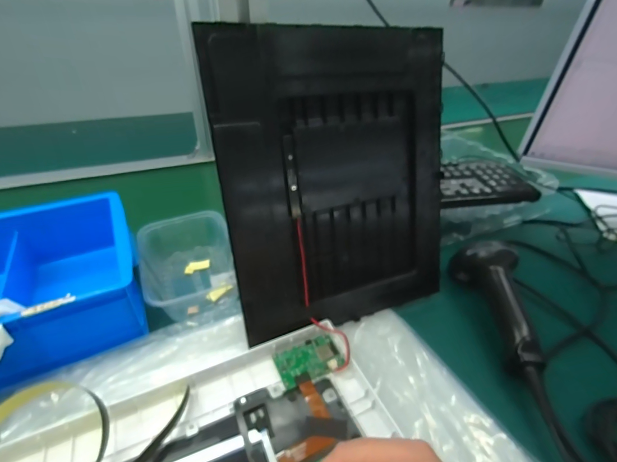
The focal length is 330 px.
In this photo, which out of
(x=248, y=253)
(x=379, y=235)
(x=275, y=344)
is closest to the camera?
(x=248, y=253)

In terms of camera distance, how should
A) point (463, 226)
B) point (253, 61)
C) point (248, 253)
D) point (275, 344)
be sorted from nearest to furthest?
point (253, 61)
point (248, 253)
point (275, 344)
point (463, 226)

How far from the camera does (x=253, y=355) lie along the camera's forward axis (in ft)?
1.05

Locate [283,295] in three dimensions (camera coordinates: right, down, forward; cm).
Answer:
(-2.5, 6.4, 32.2)

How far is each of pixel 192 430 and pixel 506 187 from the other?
0.51 meters

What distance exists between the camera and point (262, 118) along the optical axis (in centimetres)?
27.6

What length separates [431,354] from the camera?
1.124 ft

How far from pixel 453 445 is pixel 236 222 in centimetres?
26.0

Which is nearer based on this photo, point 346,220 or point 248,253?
point 248,253

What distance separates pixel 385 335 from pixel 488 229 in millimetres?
305

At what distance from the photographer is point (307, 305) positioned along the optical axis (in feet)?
1.11

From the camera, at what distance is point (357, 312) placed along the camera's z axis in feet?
1.23

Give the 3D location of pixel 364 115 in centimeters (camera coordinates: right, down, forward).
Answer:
(5.5, -11.4, 32.2)

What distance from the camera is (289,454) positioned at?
256 millimetres

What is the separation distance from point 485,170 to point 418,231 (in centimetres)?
24.3

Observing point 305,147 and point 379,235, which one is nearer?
point 305,147

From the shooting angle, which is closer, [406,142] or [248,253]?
[248,253]

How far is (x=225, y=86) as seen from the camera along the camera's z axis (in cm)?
25.7

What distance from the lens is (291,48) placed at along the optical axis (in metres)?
0.27

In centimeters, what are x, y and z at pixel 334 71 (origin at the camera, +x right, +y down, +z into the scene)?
(2.4, -14.4, 29.6)

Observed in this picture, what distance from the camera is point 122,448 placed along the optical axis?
0.864ft

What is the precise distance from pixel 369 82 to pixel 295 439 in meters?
0.32

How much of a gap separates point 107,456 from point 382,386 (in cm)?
23.6
